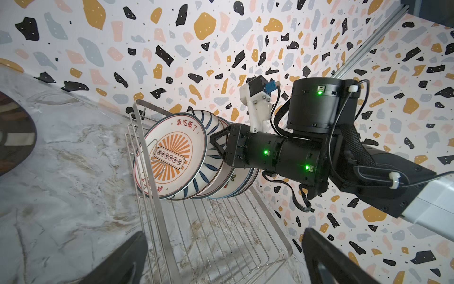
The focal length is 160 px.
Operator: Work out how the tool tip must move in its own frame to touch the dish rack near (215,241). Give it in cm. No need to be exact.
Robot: 2cm left, then 27cm down, then 19cm forward
